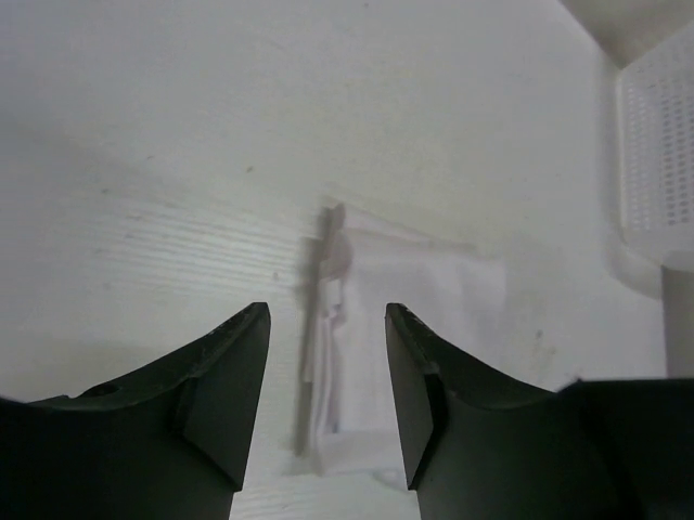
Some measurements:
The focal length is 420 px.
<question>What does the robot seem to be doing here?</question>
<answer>Probably folding or picking up a cloth</answer>
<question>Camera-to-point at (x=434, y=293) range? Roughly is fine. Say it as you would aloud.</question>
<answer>Thirty-three centimetres</answer>
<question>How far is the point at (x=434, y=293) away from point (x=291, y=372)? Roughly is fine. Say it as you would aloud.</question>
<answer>Thirteen centimetres</answer>
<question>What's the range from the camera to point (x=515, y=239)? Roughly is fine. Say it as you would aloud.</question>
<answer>Forty-one centimetres</answer>
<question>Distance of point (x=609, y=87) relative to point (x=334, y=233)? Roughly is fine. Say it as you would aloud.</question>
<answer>Fifty-six centimetres</answer>
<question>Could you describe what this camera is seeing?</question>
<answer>A folded pale cloth lies on a white, slightly marked surface, seen from above. Two dark gripper fingers reach in from the bottom, one of them overlapping the cloth. Part of a white plastic basket with small holes shows at the right edge.</answer>
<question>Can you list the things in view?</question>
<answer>Folded pale cloth, white perforated basket, black gripper fingers, white surface</answer>
